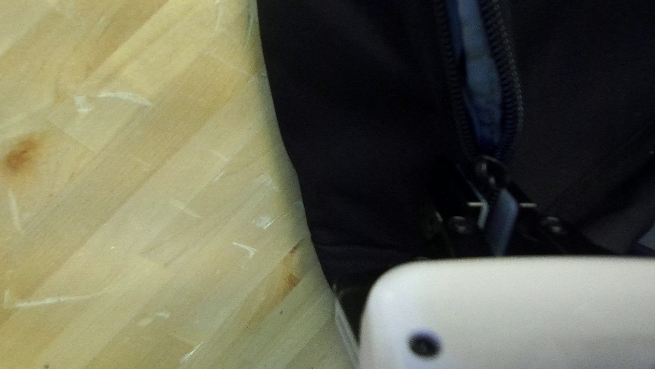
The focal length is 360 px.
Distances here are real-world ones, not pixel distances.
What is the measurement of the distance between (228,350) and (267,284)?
0.061m

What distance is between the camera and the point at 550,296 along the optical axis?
7.8cm

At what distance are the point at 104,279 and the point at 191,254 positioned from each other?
0.167 ft

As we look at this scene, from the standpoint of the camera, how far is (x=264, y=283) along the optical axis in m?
0.273

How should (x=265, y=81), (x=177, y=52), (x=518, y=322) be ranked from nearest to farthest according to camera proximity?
(x=518, y=322)
(x=177, y=52)
(x=265, y=81)

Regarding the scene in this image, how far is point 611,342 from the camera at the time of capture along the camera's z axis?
2.57 inches

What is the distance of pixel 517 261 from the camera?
92 millimetres

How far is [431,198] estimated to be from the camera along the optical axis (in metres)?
0.151

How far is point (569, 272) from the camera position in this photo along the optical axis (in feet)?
0.282

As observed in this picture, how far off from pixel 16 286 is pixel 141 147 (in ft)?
0.334

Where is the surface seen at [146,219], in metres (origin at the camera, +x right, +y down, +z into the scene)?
(-0.105, 0.025, 0.216)

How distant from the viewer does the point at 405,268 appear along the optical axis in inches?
3.69

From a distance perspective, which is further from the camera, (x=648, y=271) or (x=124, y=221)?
(x=124, y=221)

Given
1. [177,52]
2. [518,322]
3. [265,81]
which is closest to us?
[518,322]

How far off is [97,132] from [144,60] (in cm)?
4.5

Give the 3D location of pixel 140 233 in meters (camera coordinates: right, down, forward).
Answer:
(-0.109, 0.033, 0.217)

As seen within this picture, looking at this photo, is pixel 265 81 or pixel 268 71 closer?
pixel 268 71

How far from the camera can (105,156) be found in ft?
0.637

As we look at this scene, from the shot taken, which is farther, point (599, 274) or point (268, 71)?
point (268, 71)

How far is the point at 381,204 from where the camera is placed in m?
0.211

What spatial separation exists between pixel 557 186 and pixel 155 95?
247mm

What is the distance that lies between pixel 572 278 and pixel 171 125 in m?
0.195

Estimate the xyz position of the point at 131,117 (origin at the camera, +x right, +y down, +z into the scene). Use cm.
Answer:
(-10.2, -3.3, 19.4)
